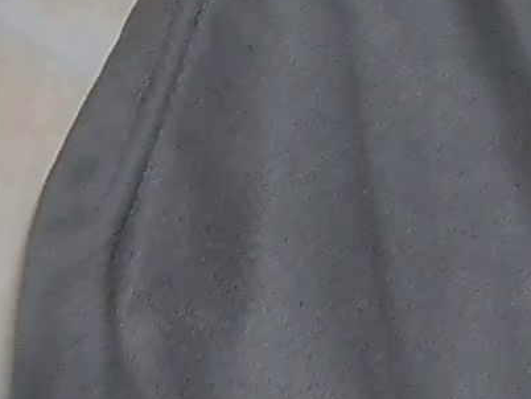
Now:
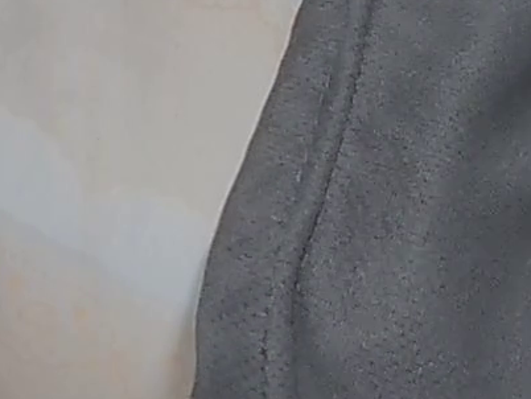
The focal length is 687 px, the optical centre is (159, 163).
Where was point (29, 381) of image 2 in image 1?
out of view
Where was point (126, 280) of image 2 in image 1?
out of view
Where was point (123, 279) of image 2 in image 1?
out of view
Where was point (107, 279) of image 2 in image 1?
out of view
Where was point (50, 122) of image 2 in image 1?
out of view
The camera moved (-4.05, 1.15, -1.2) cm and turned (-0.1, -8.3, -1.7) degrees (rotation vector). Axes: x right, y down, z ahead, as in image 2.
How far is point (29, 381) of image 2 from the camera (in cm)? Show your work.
Same point in image 1: out of view, so can't triangulate
Depth ≈ 11.6 cm
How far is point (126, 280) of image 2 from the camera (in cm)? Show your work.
Same point in image 1: out of view, so can't triangulate
Depth ≈ 11.4 cm
